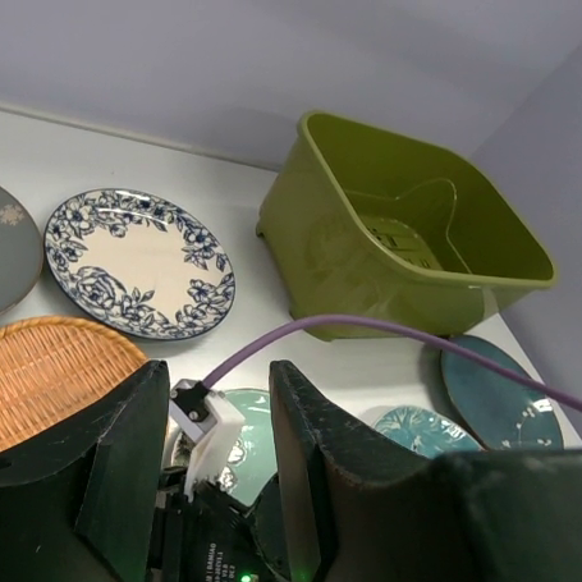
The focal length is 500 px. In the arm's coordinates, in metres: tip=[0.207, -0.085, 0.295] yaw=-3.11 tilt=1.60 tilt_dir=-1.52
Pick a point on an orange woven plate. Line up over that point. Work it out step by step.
Orange woven plate: at (37, 370)
Going straight down, the gripper lands at: (55, 577)
Offset right in the picture ≈ -0.050 m
Offset up in the picture ≈ 0.159 m
Picture right, in the arm's axes = (cos(yaw), sin(yaw)) = (cos(-3.11), sin(-3.11)) = (-1.000, -0.032)
Picture up, in the arm's axes = (-sin(yaw), cos(yaw)) = (0.032, -1.000)
Move = offset right · picture right + offset up · picture up = -0.050 · (-1.000, -0.032) + 0.159 · (0.032, -1.000) = (0.055, -0.157) m
Goal = tip + move = (0.207, -0.085) + (0.055, -0.157) = (0.262, -0.242) m
Distance to move = √(0.055² + (-0.157)²) = 0.166 m
Lined up before the move (within 0.02 m)? 0.166 ≥ 0.02, so no
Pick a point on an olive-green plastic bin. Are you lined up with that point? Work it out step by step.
Olive-green plastic bin: at (379, 256)
Going straight down, the gripper lands at: (55, 577)
Offset right in the picture ≈ 0.228 m
Offset up in the picture ≈ 0.289 m
Picture right, in the arm's axes = (cos(yaw), sin(yaw)) = (cos(-3.11), sin(-3.11)) = (-1.000, -0.032)
Picture up, in the arm's axes = (-sin(yaw), cos(yaw)) = (0.032, -1.000)
Move = offset right · picture right + offset up · picture up = 0.228 · (-1.000, -0.032) + 0.289 · (0.032, -1.000) = (-0.219, -0.296) m
Goal = tip + move = (0.207, -0.085) + (-0.219, -0.296) = (-0.012, -0.381) m
Distance to move = √((-0.219)² + (-0.296)²) = 0.368 m
Lined up (within 0.02 m)? 0.368 ≥ 0.02, so no
